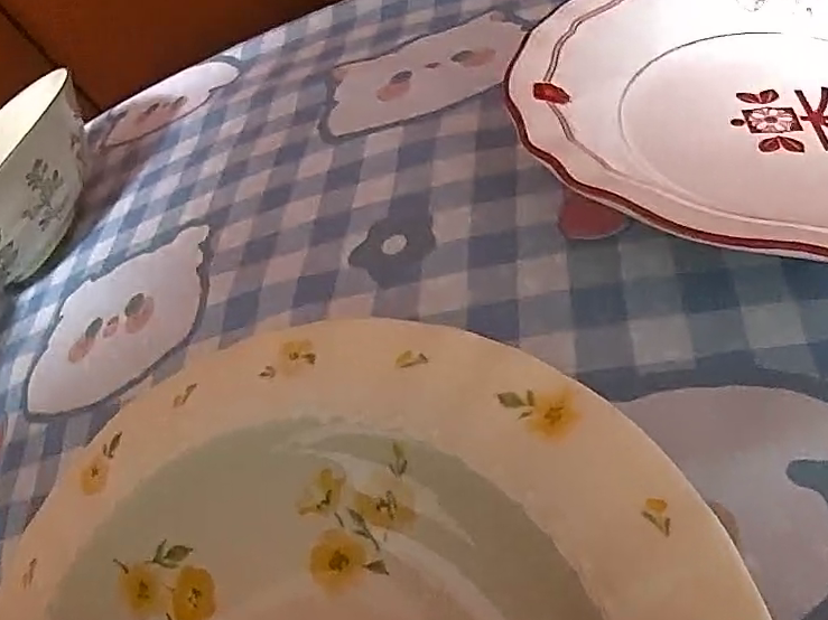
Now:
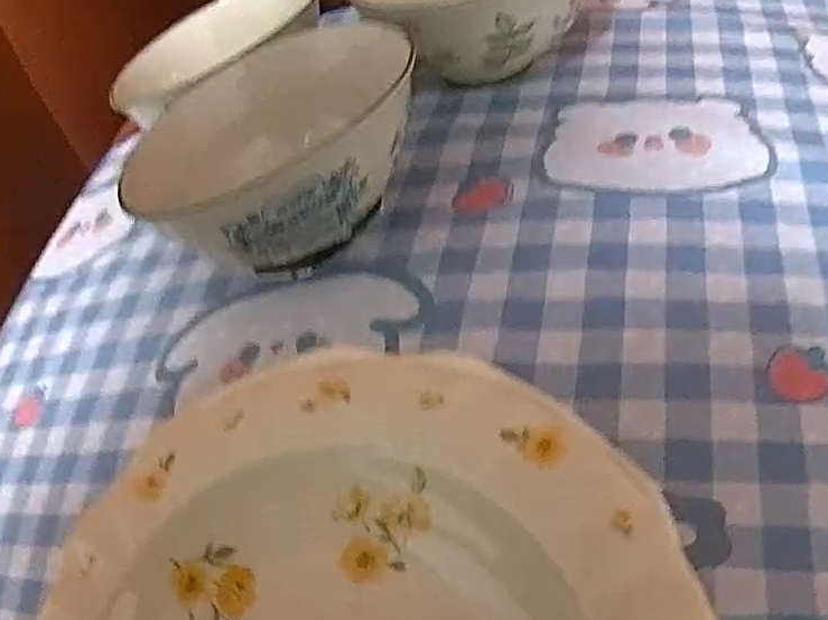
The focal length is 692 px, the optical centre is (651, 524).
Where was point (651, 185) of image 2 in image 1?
[88, 395]
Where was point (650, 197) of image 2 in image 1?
[83, 414]
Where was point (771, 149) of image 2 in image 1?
[206, 290]
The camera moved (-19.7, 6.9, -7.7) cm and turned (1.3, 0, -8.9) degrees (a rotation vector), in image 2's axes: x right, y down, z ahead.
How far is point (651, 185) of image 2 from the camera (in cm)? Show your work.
In image 1: (88, 395)
Lens distortion: too large to triangulate
Depth ≈ 26.6 cm
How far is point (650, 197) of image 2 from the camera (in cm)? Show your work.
In image 1: (83, 414)
Lens distortion: too large to triangulate
Depth ≈ 26.3 cm
